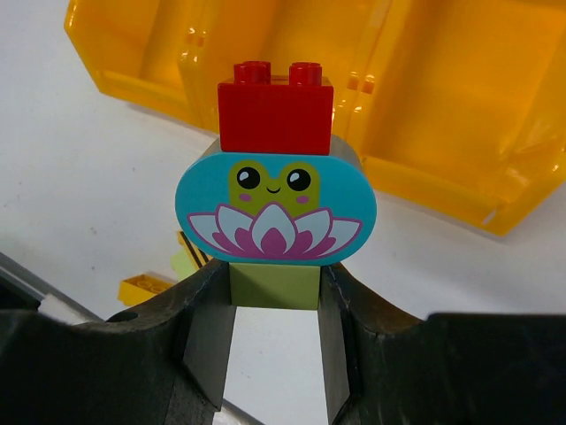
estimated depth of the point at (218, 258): 115 mm.
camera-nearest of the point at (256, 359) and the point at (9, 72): The point at (256, 359).
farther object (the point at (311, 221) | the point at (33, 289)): The point at (33, 289).
